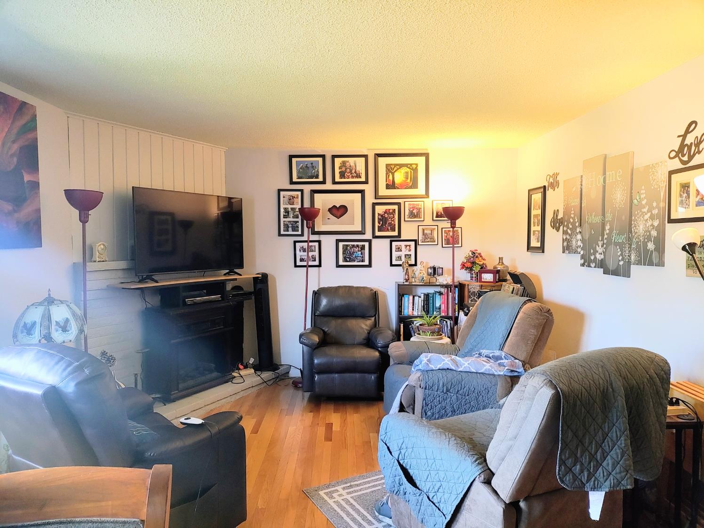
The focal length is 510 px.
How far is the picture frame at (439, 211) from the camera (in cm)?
540.3
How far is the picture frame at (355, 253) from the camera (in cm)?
542.5
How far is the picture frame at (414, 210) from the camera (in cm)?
541.9
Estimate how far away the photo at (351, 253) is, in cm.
542.5
